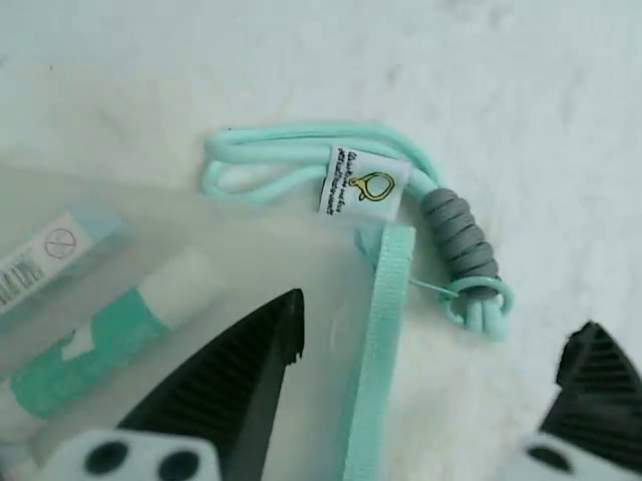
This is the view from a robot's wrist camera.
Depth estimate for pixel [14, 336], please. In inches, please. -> 6.1
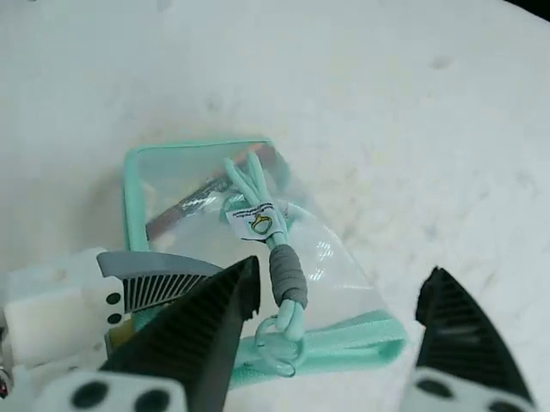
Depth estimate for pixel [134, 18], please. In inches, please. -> 14.2
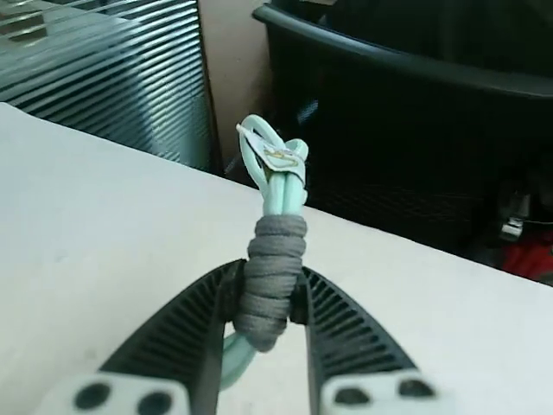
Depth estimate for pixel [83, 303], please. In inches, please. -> 14.6
